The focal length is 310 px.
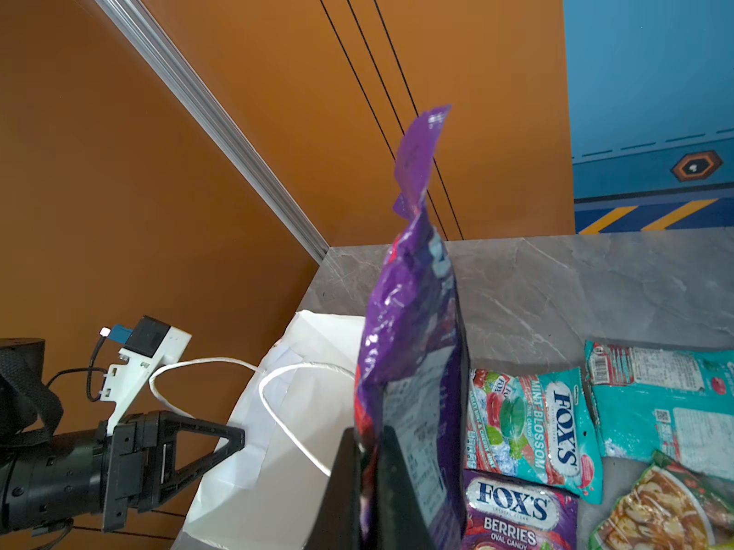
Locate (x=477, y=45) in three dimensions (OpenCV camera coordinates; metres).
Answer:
(0.142, -0.277, 0.389)

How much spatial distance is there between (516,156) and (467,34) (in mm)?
183

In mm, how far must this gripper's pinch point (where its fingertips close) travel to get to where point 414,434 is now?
16

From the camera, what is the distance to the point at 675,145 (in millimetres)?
392

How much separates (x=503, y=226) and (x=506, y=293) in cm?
13.3

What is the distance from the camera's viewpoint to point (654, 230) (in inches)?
19.20

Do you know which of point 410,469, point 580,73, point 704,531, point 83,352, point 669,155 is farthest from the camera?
point 83,352

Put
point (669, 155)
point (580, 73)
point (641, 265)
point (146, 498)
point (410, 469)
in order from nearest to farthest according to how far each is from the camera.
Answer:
point (410, 469) < point (146, 498) < point (580, 73) < point (669, 155) < point (641, 265)

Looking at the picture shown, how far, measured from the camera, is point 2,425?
8.77 inches

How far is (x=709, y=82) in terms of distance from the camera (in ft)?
1.097

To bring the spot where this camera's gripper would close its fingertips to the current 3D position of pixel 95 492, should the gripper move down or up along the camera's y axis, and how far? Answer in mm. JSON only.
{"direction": "down", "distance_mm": 106}

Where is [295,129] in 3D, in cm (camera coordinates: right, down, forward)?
(-14.2, -27.4, 61.1)

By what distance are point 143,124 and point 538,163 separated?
686 mm

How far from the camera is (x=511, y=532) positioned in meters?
0.351

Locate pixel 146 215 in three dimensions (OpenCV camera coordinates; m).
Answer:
(-0.406, -0.103, 0.569)

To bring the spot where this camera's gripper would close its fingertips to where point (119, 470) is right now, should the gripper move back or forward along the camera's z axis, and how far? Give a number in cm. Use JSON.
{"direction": "forward", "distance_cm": 13.8}

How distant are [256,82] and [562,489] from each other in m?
0.735

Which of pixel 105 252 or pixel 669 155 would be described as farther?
pixel 105 252

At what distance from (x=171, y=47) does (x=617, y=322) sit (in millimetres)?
860

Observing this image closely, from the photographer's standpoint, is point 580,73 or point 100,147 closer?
point 580,73

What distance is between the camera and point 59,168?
47.6 centimetres

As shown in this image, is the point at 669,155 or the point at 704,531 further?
the point at 669,155

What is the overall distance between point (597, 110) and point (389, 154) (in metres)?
0.314

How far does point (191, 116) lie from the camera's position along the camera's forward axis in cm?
62.5

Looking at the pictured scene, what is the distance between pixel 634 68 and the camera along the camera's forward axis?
0.348 m

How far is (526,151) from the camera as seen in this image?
471mm

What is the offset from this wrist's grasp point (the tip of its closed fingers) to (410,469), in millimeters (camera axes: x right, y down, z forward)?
(14, 8, 1)
